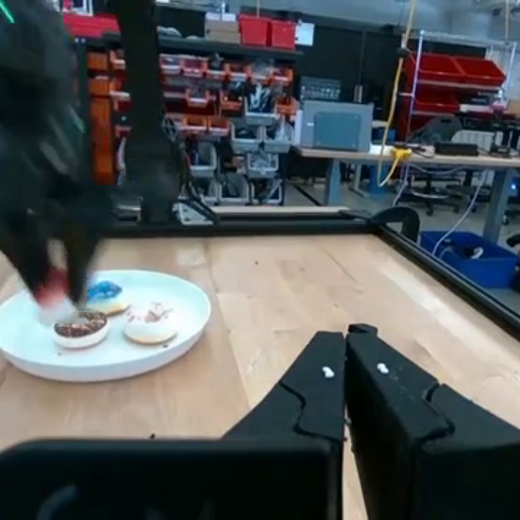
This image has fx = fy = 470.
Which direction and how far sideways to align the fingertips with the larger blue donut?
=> left by 0.21m
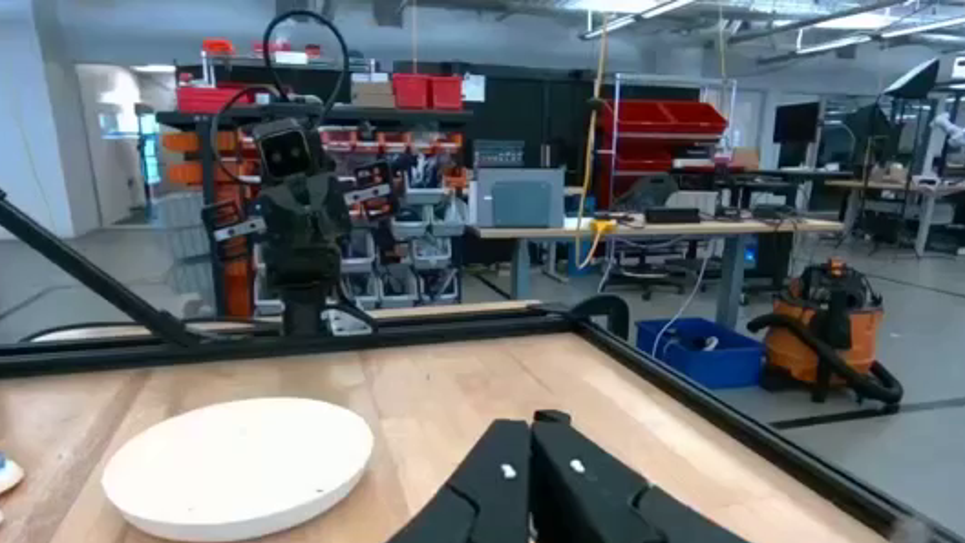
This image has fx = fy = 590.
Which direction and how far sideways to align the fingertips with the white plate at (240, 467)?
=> left by 0.19m
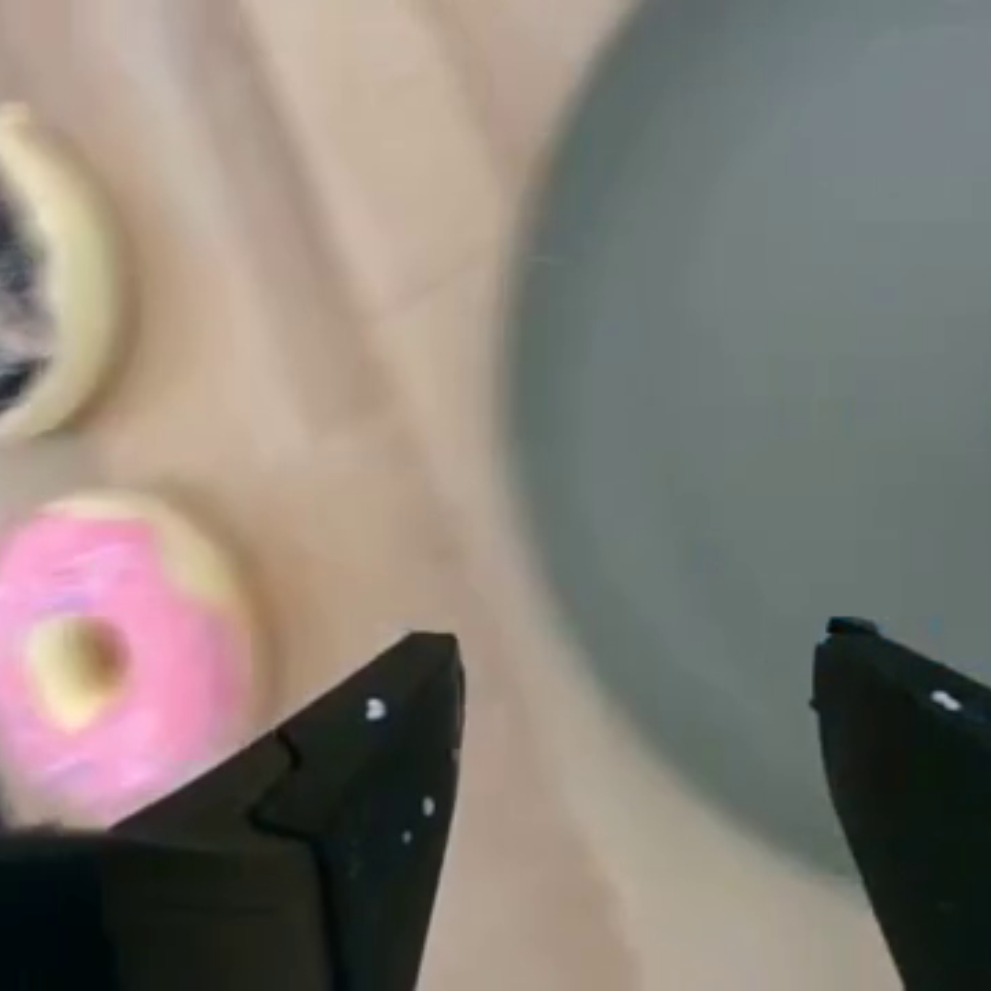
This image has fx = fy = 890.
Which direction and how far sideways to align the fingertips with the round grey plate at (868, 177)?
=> right by 0.05m
